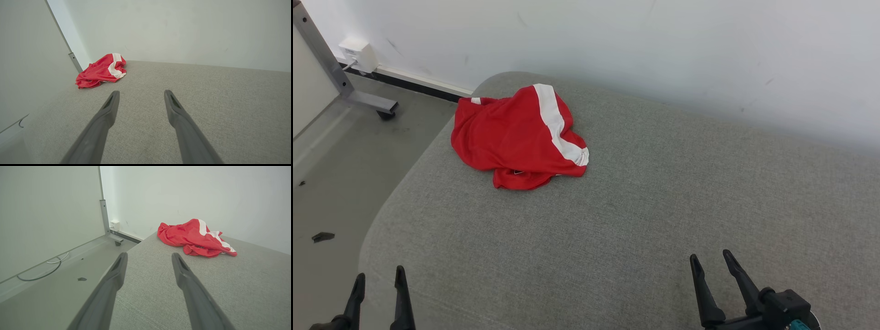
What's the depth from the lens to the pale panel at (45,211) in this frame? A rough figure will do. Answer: roughly 0.59 m
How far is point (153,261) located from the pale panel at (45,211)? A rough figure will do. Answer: roughly 0.70 m
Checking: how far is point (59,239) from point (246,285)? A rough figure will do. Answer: roughly 0.93 m
